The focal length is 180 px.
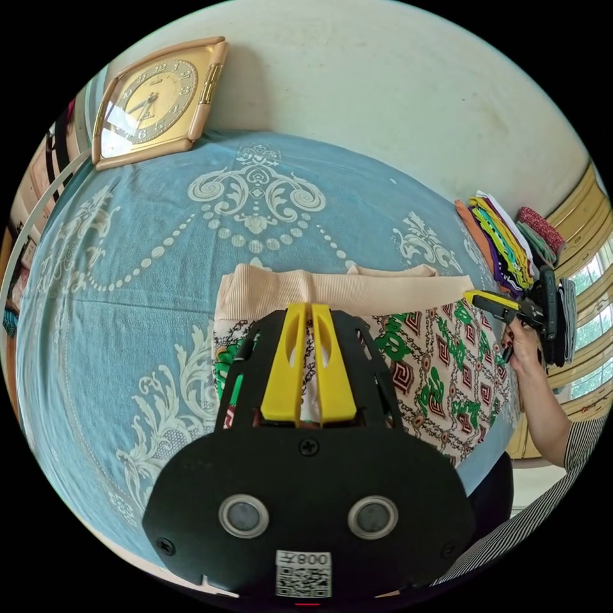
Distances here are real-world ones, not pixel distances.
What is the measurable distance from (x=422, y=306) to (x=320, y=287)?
0.631 ft

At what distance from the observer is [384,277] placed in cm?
27.1

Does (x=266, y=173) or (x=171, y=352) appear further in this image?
(x=266, y=173)

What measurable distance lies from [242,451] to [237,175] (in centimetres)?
42.1

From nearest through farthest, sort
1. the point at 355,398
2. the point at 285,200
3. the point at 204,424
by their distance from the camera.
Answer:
the point at 355,398
the point at 204,424
the point at 285,200

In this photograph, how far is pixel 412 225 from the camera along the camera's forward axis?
389 millimetres

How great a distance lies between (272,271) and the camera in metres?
0.24

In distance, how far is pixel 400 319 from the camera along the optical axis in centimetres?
25.5

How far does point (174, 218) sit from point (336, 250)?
0.911 feet

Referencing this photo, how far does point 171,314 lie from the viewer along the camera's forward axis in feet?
0.59

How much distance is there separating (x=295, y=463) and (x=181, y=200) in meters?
0.38

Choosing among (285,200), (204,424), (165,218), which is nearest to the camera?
(204,424)

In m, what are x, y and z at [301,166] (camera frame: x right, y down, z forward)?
(-0.016, -0.346, 0.348)

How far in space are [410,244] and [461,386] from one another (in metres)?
0.32

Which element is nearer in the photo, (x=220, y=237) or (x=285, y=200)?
(x=220, y=237)

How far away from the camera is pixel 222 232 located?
23.6 cm

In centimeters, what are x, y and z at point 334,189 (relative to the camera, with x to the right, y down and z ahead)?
(6.1, -27.0, 34.4)

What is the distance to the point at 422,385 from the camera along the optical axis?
22.9 cm

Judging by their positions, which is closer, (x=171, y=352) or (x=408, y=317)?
(x=171, y=352)

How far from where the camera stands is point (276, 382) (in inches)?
2.83

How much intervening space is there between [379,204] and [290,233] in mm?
265

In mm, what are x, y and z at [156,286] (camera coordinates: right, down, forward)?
(-197, -32, 183)

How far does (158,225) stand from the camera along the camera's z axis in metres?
0.21
